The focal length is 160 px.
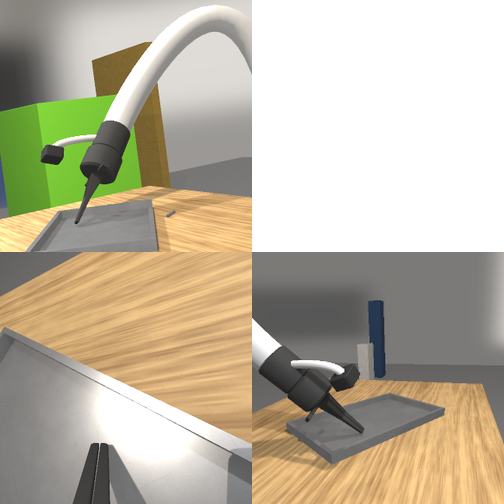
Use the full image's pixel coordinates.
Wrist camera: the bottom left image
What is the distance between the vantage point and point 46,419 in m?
0.151

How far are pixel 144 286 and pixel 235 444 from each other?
15.5 cm

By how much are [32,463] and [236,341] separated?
0.196 meters

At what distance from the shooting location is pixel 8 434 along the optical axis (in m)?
0.164

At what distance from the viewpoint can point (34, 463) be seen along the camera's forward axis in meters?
0.141

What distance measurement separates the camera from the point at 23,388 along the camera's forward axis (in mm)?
178

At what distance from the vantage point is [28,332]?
21.5 centimetres

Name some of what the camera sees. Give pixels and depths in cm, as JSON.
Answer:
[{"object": "tray", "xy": [54, 424], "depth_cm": 14.6}]

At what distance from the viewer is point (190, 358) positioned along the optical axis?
0.124m

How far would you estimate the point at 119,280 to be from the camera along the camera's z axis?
0.180m

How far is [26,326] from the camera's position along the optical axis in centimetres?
22.1

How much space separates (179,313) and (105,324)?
0.073 meters

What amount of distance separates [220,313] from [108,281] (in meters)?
0.129

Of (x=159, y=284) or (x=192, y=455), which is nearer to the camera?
(x=192, y=455)

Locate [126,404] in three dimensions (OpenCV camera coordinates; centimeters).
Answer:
(0.0, 2.1, 12.7)

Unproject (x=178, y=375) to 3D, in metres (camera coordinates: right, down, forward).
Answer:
(0.039, -0.002, 0.123)

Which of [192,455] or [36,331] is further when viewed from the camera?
[36,331]
